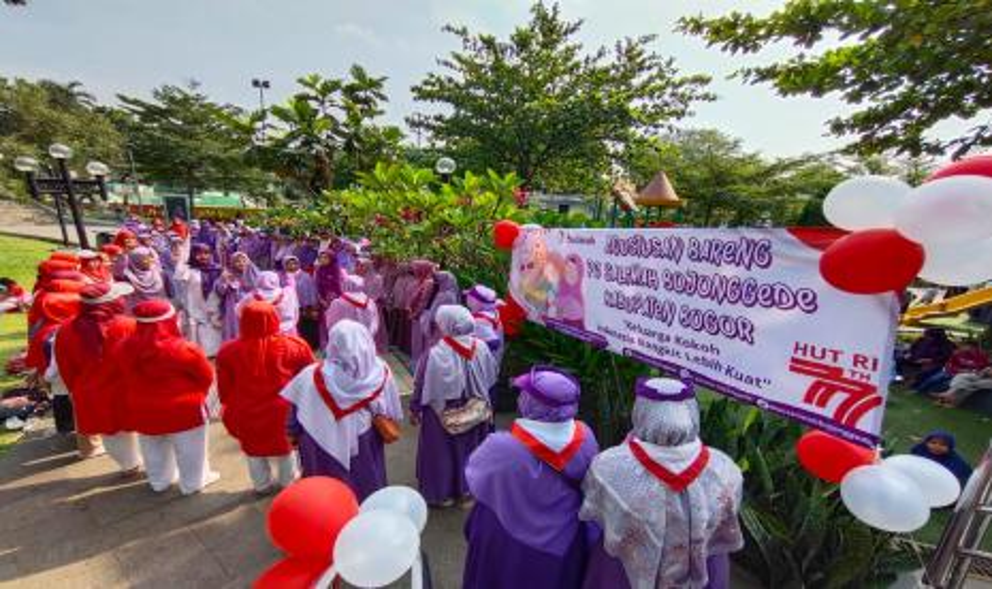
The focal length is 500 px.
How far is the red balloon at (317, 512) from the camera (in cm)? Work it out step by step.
Endpoints: (266, 513), (357, 513)
Actual size ~ 28.5 cm
Size in pixels = 357 - 266 = 91 px
Distance = focal length * actual size / size in pixels = 500 * 28.5 / 91 = 156.6 cm
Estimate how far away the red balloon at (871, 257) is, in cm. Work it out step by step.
Endpoints: (818, 261), (925, 261)
Actual size ~ 38.1 cm
Size in pixels = 925 - 818 = 107 px
Distance = focal length * actual size / size in pixels = 500 * 38.1 / 107 = 178.0 cm
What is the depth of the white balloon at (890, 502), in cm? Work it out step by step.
Endpoints: (840, 482), (928, 519)
Actual size ~ 34.1 cm
Size in pixels = sqrt((928 - 840)**2 + (519 - 482)**2) = 95 px
Distance = focal length * actual size / size in pixels = 500 * 34.1 / 95 = 179.5 cm
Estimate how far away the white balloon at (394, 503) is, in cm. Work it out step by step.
Endpoints: (362, 501), (426, 523)
Actual size ~ 23.7 cm
Size in pixels = sqrt((426 - 362)**2 + (523 - 501)**2) = 68 px
Distance = focal length * actual size / size in pixels = 500 * 23.7 / 68 = 174.3 cm
